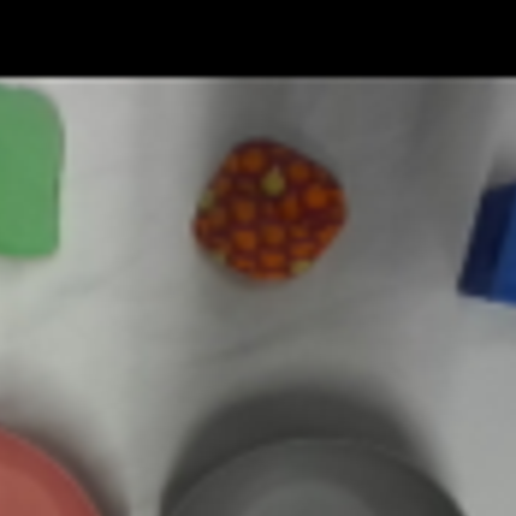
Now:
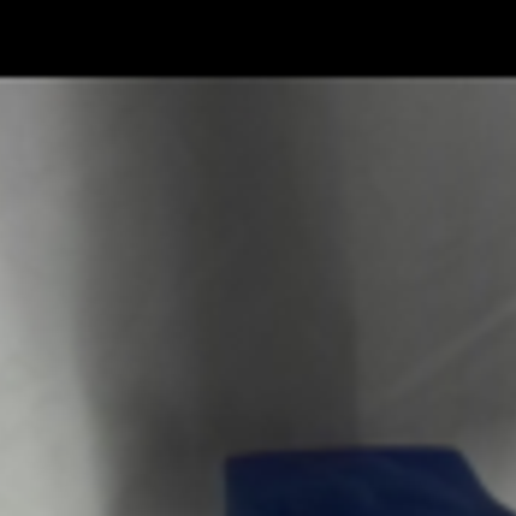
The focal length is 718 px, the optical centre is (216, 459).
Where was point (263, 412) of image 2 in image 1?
[497, 167]
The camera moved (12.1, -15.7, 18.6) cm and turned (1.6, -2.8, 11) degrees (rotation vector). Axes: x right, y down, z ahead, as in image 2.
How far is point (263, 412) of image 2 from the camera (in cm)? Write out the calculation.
Same point in image 1: (497, 167)
Lens distortion: small
Corrected for the turn = (497, 167) rotated by (-1.6, 2.8, -11) degrees = (474, 133)
Disparity in y = 133 - 412 = -279 px
Pixels from centre = 133 - 459 = -326 px
Depth = (focal length * move down - pixels from centre * move ahead) / disparity = (718 * (-15.7) - (-326) * 18.6) / (-279) = (-11272.6 - (-6063.6)) / (-279) = -5209 / (-279) = 18.7 cm
